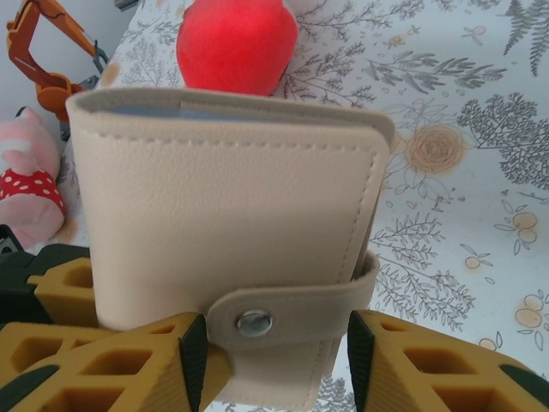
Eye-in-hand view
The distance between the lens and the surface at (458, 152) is 9.9 in.
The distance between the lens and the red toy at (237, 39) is 10.3 in.
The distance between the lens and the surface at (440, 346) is 2.8 in.
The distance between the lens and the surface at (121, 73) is 19.3 in.
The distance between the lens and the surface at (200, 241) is 3.1 in.
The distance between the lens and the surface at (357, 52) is 12.4 in.
